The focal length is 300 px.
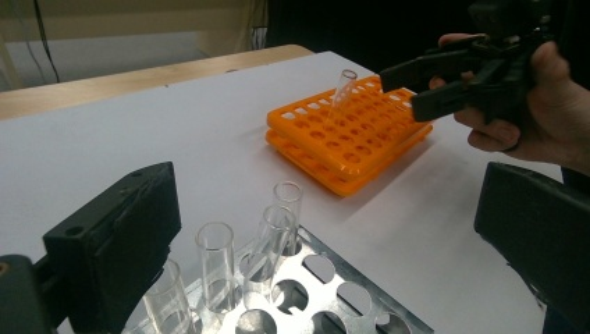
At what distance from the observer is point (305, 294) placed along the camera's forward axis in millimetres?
151

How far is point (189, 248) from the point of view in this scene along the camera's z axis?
0.241m

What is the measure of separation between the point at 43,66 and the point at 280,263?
5.226ft

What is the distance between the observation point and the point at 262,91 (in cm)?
47.3

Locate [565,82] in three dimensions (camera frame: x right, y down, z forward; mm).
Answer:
(219, -67, 241)

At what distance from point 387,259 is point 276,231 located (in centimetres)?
17.3

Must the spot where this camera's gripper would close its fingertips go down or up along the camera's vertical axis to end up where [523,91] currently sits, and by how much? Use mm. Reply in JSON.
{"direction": "up", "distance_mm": 67}

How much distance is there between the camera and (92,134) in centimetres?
32.3

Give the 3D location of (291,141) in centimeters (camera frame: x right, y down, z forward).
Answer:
(-0.2, -2.6, 31.6)

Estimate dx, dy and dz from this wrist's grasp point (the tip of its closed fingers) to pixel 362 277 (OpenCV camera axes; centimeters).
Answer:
(2.7, 5.5, 5.3)

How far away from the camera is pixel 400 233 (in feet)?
0.971

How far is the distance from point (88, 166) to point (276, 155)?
0.189 meters

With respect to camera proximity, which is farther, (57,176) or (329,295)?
(57,176)

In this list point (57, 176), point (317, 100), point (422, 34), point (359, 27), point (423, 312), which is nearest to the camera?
point (423, 312)

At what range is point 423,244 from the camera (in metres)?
0.291

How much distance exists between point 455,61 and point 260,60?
16.35 inches

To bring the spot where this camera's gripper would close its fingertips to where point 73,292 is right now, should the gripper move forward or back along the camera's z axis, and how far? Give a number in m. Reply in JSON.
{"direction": "back", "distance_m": 0.056}

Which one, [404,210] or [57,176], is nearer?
[57,176]

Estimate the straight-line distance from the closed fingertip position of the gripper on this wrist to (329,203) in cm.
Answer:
20.1

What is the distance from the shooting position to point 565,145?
0.272 meters

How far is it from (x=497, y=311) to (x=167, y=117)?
15.41 inches

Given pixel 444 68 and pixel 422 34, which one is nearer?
pixel 444 68

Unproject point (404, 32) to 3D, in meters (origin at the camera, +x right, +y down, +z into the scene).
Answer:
(0.428, -0.516, 1.157)

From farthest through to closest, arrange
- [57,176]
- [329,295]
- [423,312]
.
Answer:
[57,176] → [423,312] → [329,295]

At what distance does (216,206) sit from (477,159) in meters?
0.376

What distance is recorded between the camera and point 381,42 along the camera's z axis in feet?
4.070

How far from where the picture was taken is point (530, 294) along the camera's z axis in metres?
0.267
